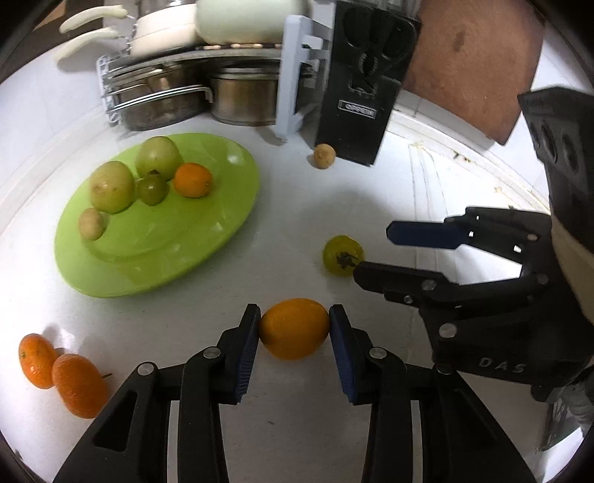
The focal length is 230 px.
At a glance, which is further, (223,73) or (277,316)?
(223,73)

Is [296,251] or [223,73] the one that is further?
[223,73]

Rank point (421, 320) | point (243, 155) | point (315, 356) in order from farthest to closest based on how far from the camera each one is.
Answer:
1. point (243, 155)
2. point (421, 320)
3. point (315, 356)

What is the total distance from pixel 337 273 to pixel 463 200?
0.873 ft

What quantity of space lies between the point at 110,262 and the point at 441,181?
41.6 cm

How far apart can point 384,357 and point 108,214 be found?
9.82 inches

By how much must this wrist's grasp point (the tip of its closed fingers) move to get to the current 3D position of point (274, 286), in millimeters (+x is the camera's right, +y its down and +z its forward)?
(-14, -11, 24)

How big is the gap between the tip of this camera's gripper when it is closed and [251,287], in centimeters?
3.8

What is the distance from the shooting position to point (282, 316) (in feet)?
0.348

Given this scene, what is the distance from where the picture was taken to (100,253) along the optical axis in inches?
5.56

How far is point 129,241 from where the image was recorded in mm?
155

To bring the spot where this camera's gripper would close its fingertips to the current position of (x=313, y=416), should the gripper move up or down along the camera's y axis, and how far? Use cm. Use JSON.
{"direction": "down", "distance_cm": 5.9}

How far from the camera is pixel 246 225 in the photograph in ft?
0.604

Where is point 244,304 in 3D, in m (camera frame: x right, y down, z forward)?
(-0.033, 0.034, 0.144)

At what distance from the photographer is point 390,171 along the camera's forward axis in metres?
0.270

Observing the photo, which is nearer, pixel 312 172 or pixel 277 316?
pixel 277 316

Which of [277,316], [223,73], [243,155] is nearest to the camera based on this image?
[277,316]

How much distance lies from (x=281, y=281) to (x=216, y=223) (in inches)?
2.56

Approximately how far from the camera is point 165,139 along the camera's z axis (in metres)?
0.182

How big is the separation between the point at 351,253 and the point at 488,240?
9.4 centimetres

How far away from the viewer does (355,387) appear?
67 mm

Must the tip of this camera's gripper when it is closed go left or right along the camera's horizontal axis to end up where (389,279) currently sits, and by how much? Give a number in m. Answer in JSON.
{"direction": "right", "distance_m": 0.050}

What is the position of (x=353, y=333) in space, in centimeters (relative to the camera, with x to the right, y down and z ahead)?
(2.6, 3.5, 9.2)

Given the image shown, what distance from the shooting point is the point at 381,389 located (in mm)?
59

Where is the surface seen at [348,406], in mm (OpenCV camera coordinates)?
(32, 92, 111)

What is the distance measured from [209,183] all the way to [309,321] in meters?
0.143

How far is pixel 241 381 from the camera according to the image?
7.1cm
